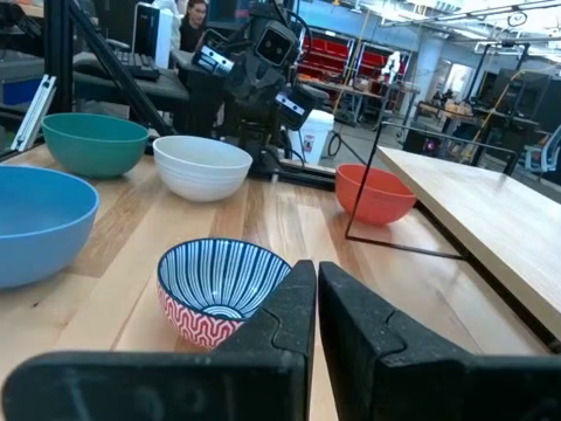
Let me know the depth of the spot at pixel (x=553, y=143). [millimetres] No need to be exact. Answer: Approximately 5109 mm.
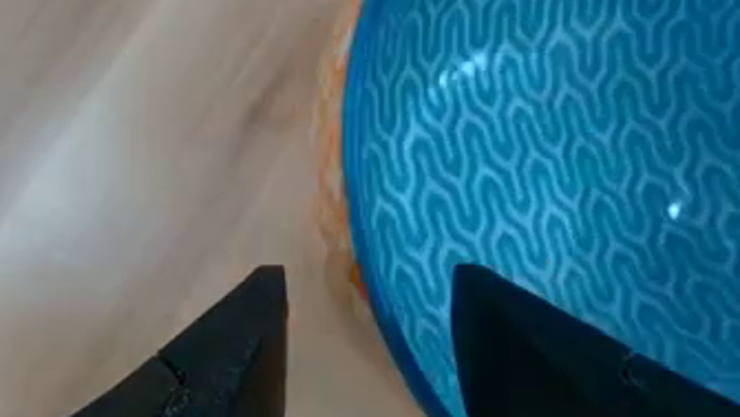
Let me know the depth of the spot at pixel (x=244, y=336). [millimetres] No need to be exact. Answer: Approximately 79 mm.
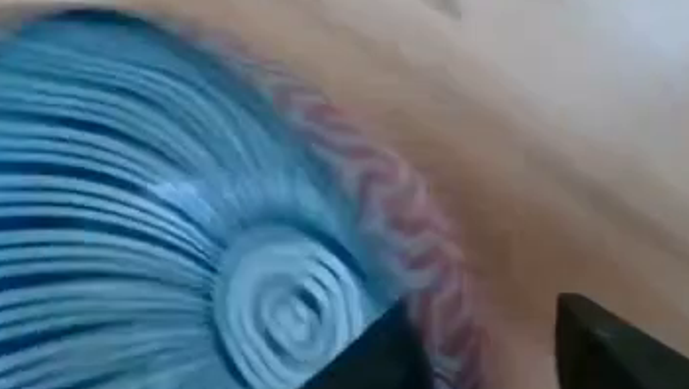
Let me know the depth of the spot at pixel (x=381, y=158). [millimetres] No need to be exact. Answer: Approximately 139 mm.
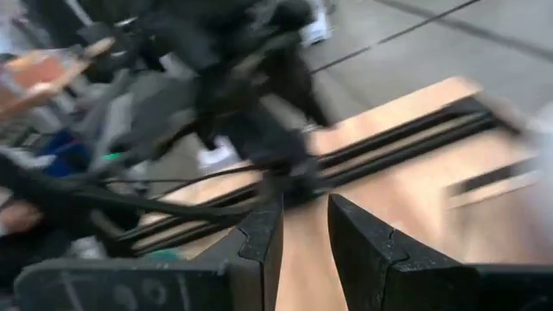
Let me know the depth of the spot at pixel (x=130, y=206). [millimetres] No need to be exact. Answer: Approximately 457 mm.
